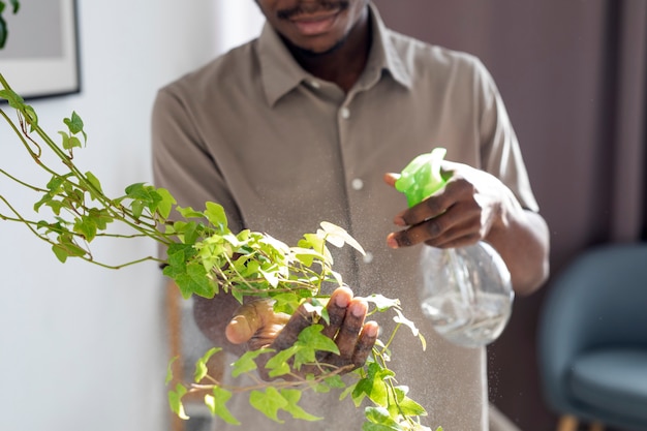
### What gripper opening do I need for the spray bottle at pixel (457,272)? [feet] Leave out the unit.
0.3

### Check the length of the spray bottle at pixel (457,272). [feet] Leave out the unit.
0.7

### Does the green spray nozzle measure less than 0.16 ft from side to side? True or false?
True

